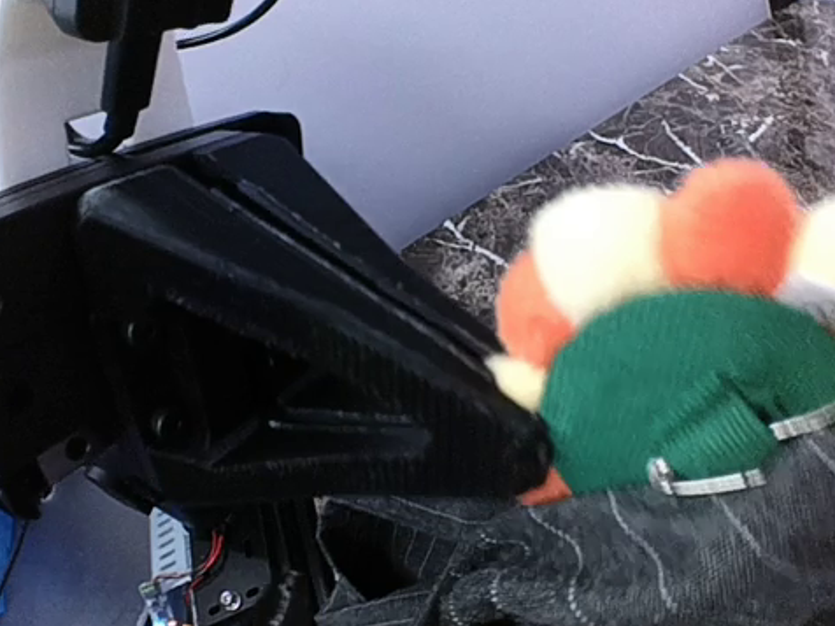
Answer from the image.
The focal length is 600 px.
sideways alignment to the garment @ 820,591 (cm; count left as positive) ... -5
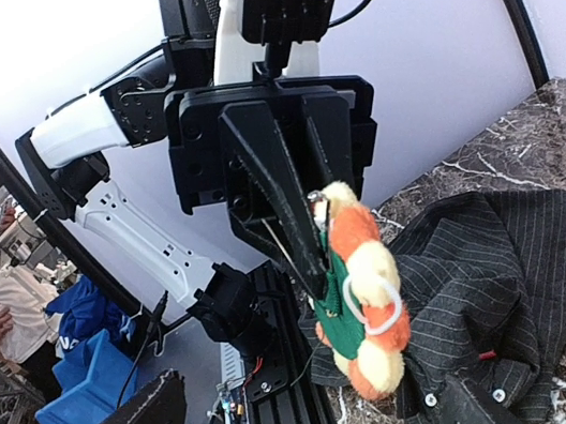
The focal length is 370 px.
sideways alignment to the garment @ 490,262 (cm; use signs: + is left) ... -19
